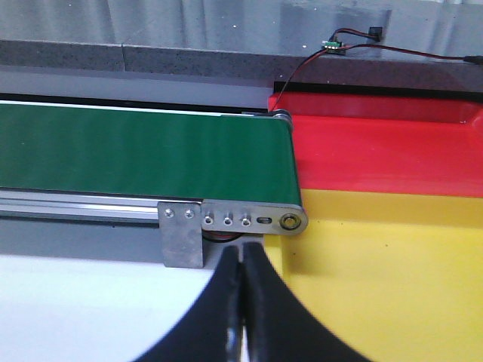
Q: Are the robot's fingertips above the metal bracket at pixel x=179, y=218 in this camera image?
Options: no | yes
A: no
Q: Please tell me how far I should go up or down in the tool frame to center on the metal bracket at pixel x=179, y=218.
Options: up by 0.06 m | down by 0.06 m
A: down by 0.06 m
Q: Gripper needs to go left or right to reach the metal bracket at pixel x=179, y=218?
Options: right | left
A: left
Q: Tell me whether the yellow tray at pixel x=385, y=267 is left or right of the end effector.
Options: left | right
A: right
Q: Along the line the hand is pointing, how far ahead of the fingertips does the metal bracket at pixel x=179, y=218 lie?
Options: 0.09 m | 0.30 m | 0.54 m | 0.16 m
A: 0.16 m
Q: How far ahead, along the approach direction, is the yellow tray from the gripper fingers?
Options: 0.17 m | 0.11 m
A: 0.17 m
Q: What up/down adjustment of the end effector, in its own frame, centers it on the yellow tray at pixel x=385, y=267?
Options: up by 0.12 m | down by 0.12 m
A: down by 0.12 m
